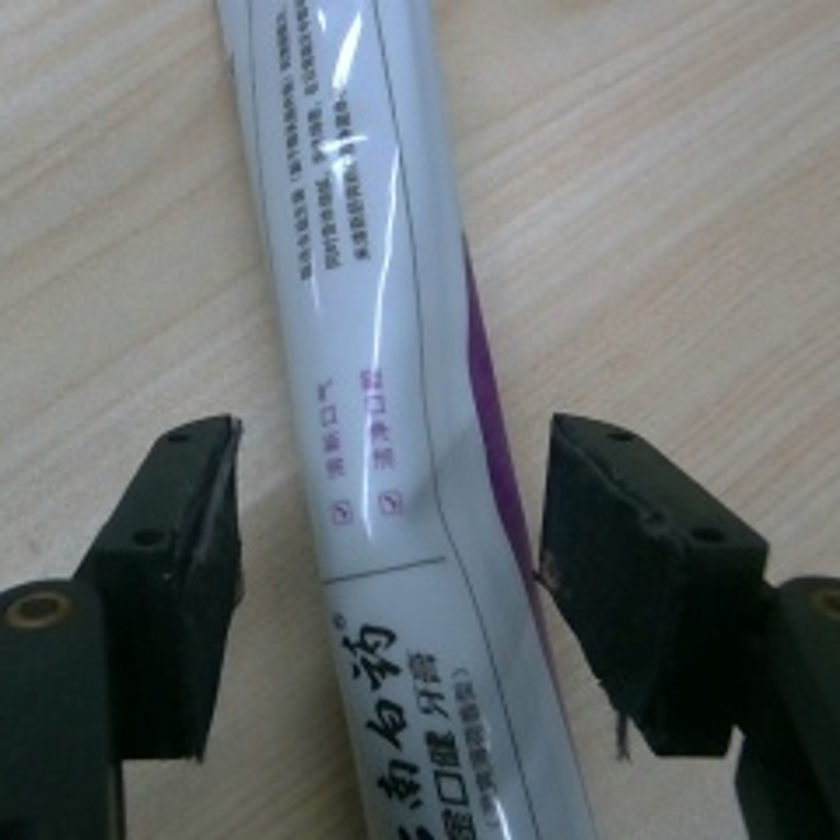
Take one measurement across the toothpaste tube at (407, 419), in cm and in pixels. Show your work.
True size: about 3.1 cm
Edge pixels: (299, 440), (498, 402)
Size in the image = sqrt((498 - 299)^2 + (440 - 402)^2) = 203 px
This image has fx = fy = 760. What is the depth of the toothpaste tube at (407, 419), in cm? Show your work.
Distance = focal length * true size / size in the image = 760 * 3.1 / 203 = 11.6 cm
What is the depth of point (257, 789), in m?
0.119
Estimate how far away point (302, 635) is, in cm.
12.4
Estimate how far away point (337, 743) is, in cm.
12.1
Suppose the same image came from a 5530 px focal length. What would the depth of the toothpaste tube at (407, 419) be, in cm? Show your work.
Distance = focal length * true size / size in the image = 5530 * 3.1 / 203 = 84.4 cm
